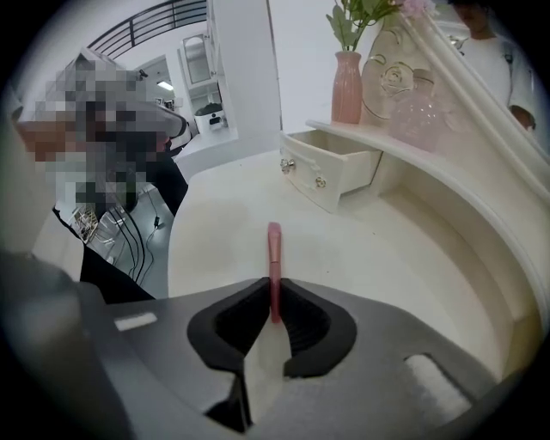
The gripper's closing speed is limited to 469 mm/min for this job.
Question: Give me the range from the camera to the drawer at (331, 168). Measure in centimetres.
Answer: Approx. 13.2 centimetres

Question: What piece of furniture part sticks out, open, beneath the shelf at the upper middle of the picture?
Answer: a small white drawer

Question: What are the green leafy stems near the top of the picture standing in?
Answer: vase

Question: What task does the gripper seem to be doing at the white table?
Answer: picking up or placing a pink brush-like stick

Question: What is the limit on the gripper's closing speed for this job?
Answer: 469 mm/min

